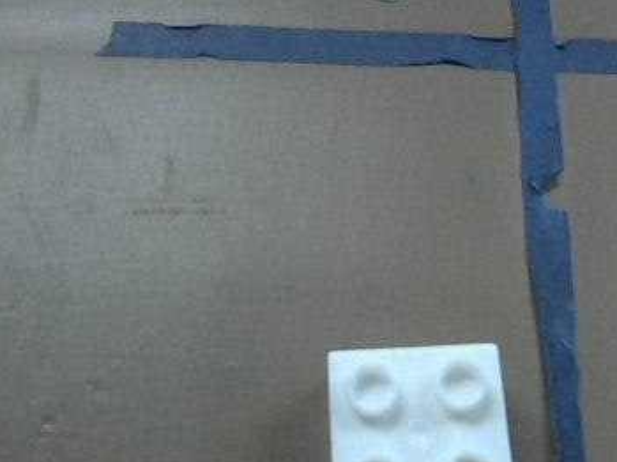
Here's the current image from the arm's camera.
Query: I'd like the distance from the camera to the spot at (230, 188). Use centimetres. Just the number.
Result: 18.8
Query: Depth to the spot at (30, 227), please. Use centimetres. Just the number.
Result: 18.7
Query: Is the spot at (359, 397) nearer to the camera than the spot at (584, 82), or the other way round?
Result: spot at (359, 397)
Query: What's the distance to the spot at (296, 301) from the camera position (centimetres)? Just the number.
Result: 17.7
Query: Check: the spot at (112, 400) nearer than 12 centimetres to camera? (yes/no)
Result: no
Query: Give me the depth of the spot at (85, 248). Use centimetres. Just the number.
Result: 18.4
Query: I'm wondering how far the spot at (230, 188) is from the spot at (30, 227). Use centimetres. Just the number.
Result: 4.5
